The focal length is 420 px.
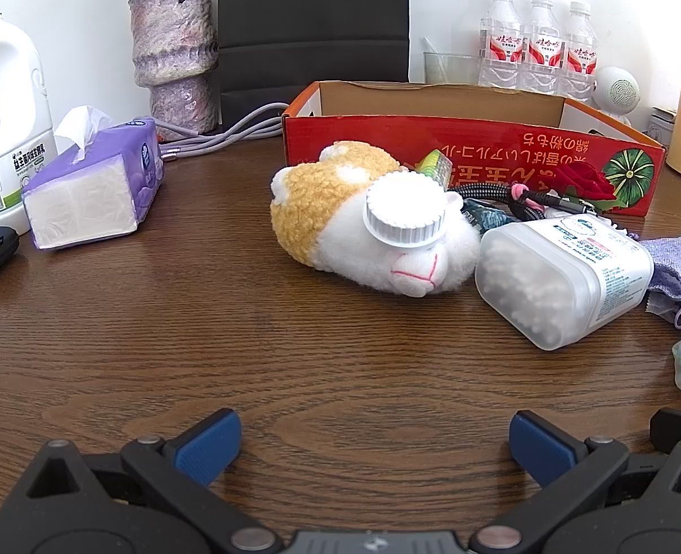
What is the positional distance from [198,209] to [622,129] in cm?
41.5

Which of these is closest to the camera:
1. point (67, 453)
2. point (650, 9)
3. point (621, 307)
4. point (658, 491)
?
point (658, 491)

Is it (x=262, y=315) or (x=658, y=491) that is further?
(x=262, y=315)

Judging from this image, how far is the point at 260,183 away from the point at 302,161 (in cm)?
7.5

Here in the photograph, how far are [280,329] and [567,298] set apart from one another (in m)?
0.134

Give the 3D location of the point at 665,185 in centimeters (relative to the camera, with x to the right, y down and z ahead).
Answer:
(39.7, -12.4, 39.8)

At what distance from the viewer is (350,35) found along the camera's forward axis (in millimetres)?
472

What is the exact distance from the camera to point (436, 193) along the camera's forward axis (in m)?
0.189

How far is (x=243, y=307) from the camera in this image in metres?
0.220

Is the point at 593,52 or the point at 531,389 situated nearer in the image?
the point at 531,389

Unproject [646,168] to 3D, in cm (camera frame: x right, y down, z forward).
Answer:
(26.1, -10.1, 28.4)

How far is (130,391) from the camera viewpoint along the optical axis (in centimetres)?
17.2

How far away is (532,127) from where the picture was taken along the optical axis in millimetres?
278

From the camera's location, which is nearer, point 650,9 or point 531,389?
point 531,389

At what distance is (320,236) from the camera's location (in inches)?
8.45

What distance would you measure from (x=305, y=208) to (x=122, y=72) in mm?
622

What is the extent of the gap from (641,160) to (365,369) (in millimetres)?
300

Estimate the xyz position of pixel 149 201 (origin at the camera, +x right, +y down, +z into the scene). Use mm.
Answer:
(-168, -68, 338)

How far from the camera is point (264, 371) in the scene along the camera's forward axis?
18.1cm

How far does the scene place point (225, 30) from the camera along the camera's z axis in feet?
1.570

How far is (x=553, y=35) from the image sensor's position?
0.485 metres

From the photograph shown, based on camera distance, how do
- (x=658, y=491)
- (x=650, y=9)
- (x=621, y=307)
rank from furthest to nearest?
(x=650, y=9), (x=621, y=307), (x=658, y=491)

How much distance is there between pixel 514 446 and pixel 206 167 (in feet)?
1.342
